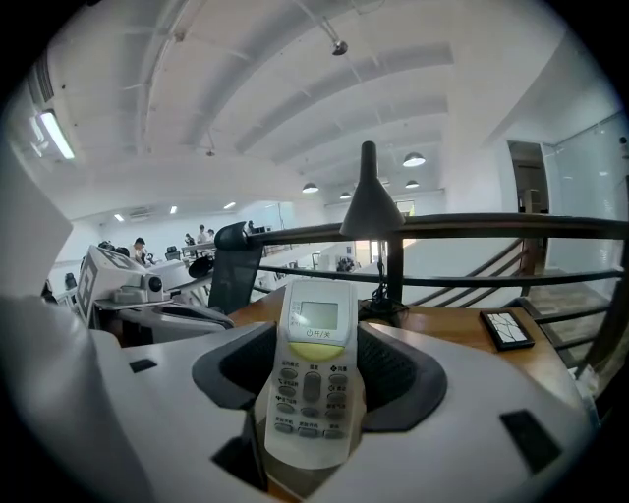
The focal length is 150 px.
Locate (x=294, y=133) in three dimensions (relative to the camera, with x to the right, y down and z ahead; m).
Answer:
(-0.566, -3.071, 3.233)

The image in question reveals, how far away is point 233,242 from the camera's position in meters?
0.869

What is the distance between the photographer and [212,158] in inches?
130.19

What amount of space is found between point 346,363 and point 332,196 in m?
6.442

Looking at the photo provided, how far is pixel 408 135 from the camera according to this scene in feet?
9.765

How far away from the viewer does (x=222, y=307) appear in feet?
2.618

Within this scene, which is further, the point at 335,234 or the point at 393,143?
the point at 393,143

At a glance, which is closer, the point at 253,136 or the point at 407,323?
the point at 407,323

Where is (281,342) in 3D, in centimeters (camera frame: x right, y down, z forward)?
(-2.2, 5.8, 8.4)

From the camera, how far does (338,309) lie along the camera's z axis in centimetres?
9.1

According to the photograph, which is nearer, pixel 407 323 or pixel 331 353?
pixel 331 353

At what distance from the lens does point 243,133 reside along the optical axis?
114.16 inches

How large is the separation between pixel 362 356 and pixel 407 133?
4.876 m

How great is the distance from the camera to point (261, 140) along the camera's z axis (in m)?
3.370

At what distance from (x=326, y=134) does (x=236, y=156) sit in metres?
2.765

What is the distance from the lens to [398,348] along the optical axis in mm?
55

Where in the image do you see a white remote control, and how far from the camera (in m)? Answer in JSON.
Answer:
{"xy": [313, 378], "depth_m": 0.071}

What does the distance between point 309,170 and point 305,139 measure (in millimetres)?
1557
